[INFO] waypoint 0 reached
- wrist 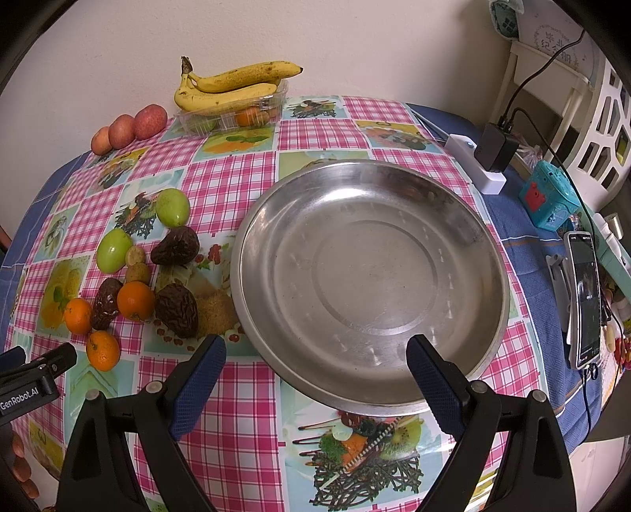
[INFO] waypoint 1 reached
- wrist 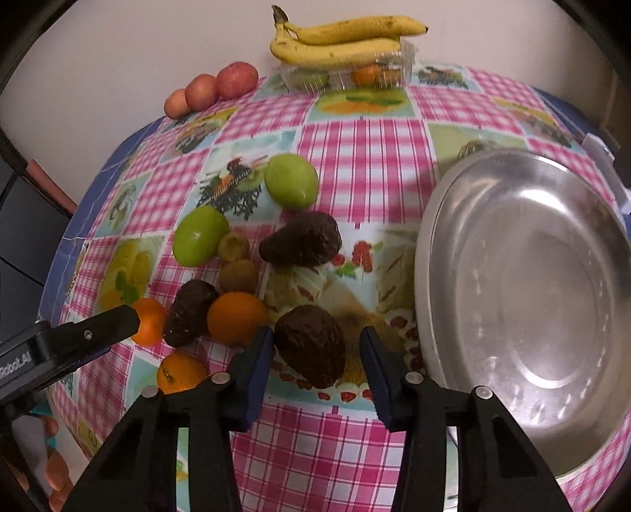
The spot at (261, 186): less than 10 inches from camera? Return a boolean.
true

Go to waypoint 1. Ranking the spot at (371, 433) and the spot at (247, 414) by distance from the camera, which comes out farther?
That's the spot at (371, 433).

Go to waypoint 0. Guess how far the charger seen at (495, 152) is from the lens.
Estimated at 9 inches.

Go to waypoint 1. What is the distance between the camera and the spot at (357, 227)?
Estimated at 7 inches.

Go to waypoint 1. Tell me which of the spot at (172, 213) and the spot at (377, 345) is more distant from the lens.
My answer is the spot at (172, 213).

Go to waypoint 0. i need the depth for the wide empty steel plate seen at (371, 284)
The depth is 8 inches.

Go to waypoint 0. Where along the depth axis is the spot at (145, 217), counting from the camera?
About 10 inches.

